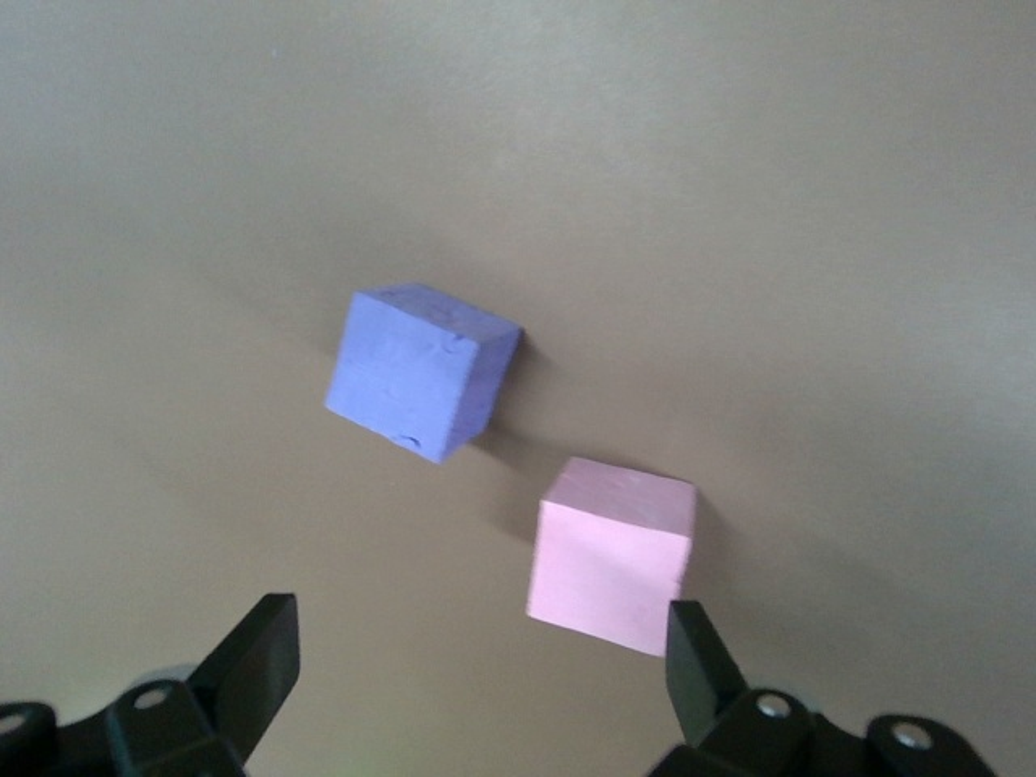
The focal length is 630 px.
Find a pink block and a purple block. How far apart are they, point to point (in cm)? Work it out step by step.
Pink block: pixel (617, 526), depth ≈ 26.3 cm
Purple block: pixel (423, 356), depth ≈ 27.1 cm
Difference across the image ≈ 11.0 cm
Depth difference = 27.1 - 26.3 = 0.8 cm
Straight-line distance = √(difference across the image² + depth difference²) = √(11.0² + 0.8²) = 11.0 cm
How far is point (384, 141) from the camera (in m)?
0.312
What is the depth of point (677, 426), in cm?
30.5
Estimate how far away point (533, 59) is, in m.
0.282
